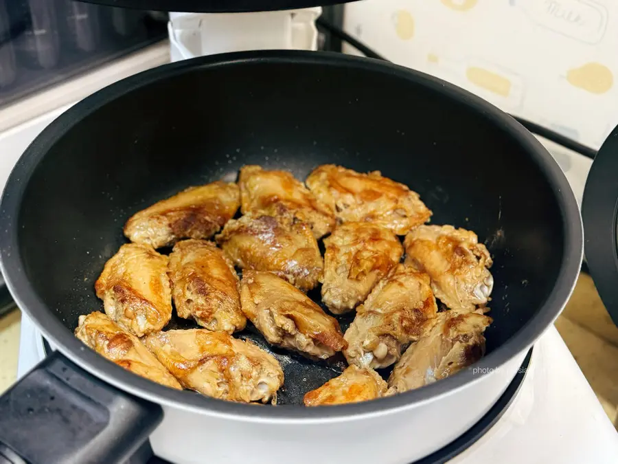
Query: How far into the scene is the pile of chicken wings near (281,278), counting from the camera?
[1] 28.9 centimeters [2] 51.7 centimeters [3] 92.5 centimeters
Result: 2
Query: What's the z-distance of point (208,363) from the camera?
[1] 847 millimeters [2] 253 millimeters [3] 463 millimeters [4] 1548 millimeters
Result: 3
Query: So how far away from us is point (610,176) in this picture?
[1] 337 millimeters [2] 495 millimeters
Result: 2
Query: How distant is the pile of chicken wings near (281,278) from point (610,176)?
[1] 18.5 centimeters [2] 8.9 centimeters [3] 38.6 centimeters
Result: 1
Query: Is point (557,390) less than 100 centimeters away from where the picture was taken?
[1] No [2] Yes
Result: 2
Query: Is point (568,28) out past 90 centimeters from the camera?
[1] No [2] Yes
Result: 1
